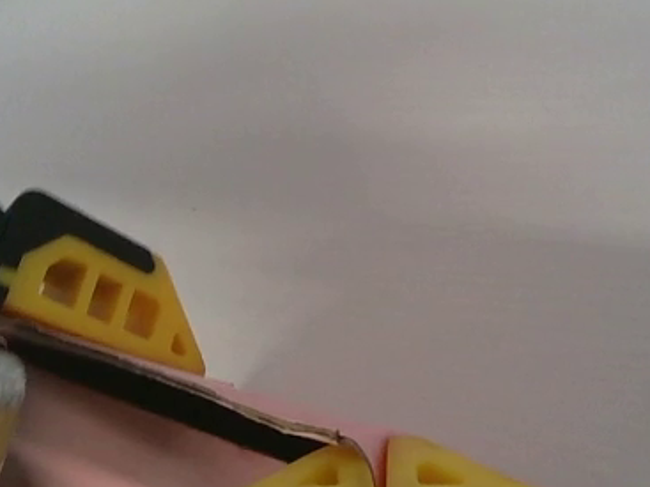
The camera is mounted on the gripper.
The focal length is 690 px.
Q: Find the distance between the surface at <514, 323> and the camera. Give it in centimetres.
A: 22.5 cm.
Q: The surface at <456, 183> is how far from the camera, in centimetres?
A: 26.1 cm.
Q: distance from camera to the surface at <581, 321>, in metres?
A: 0.212 m.
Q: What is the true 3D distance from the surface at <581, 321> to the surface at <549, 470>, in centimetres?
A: 4.6 cm.
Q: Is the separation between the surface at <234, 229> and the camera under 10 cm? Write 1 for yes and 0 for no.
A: 0
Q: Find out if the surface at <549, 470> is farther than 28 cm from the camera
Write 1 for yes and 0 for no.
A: 0
